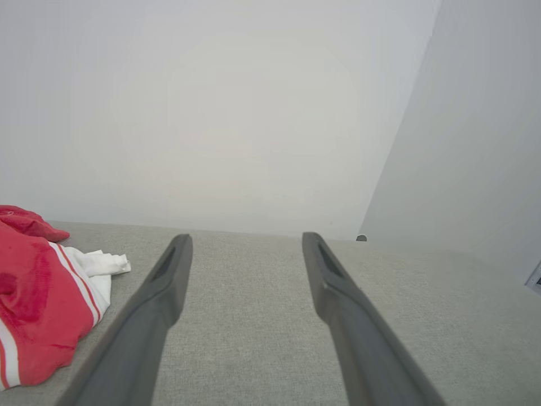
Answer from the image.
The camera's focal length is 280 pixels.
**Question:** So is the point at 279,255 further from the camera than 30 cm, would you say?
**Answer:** Yes.

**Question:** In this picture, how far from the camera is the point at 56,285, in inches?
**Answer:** 9.4 in.

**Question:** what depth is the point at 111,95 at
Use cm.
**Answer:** 52.0 cm.

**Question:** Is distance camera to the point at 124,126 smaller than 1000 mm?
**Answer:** Yes.

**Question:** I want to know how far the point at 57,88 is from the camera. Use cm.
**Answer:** 48.8 cm.

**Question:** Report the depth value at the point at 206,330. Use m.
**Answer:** 0.281 m.

